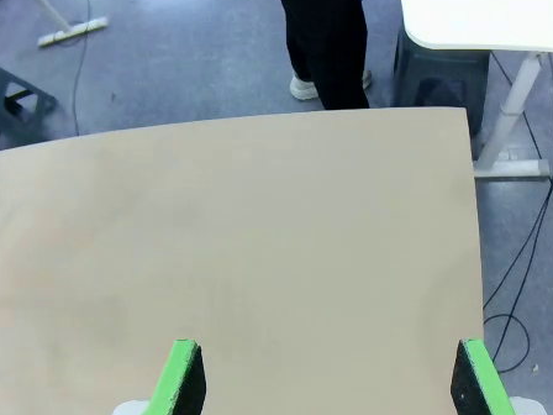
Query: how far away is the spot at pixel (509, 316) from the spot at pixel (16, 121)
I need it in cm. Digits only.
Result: 219.9
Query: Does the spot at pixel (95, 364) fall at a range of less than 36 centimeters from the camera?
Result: no
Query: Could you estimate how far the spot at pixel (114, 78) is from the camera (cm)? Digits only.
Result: 202.3
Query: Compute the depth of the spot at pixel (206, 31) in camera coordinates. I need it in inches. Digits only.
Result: 77.5
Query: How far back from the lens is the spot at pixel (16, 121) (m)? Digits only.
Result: 1.833
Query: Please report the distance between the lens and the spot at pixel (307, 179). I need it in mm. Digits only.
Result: 658
